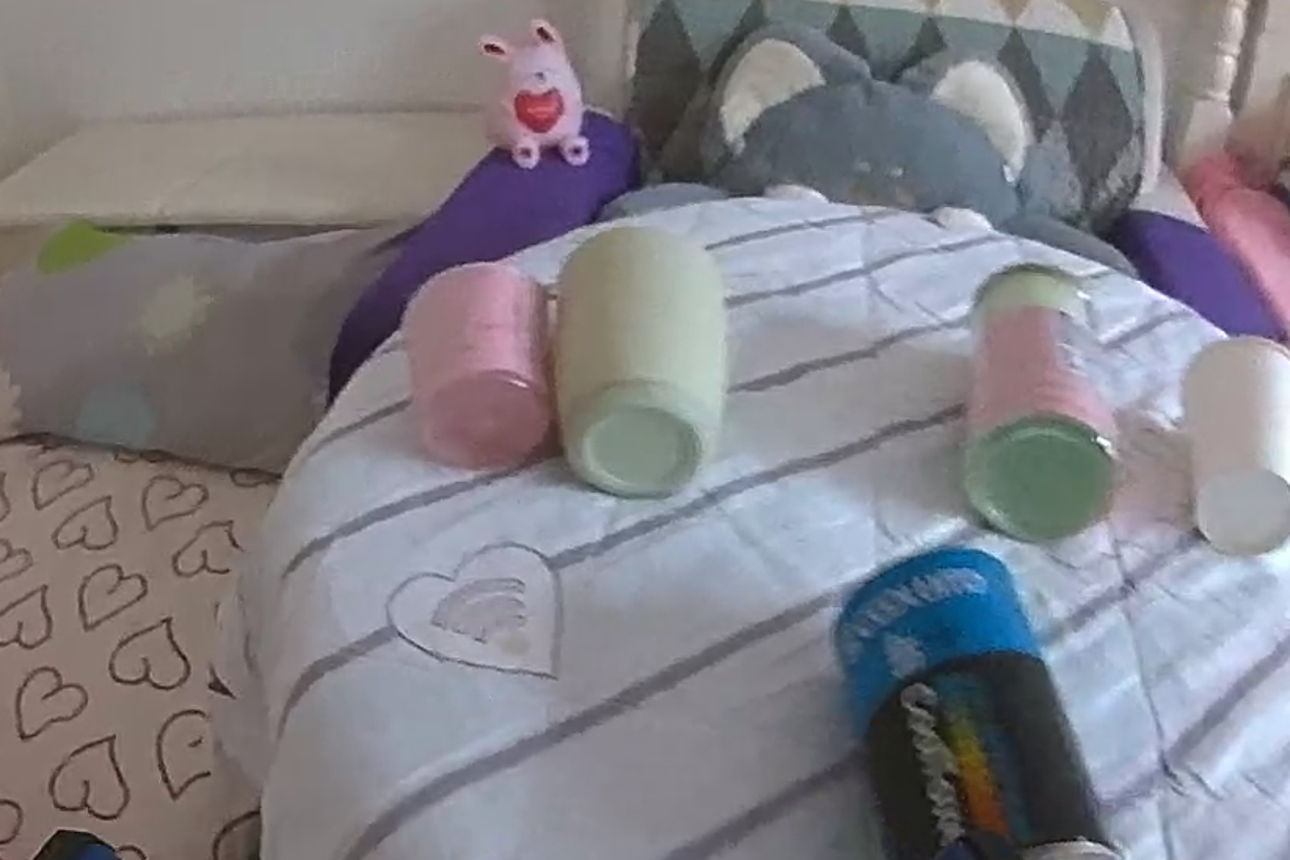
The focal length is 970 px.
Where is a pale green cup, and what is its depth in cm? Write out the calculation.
Pixel: (639, 357)
Edge pixels: (551, 361), (728, 361)
Span in the image = 728 − 551 = 177 px
Real span ≈ 7.2 cm
Depth = focal length × real span / span in the image = 970 × 7.2 / 177 = 39.5 cm
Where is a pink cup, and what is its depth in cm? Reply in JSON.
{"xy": [477, 364], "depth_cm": 38.2}
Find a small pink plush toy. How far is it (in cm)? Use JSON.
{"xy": [537, 101], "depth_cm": 98.4}
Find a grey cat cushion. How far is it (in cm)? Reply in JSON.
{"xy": [874, 132], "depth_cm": 94.5}
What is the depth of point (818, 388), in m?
0.446
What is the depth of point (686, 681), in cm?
32.5
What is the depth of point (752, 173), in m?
1.010
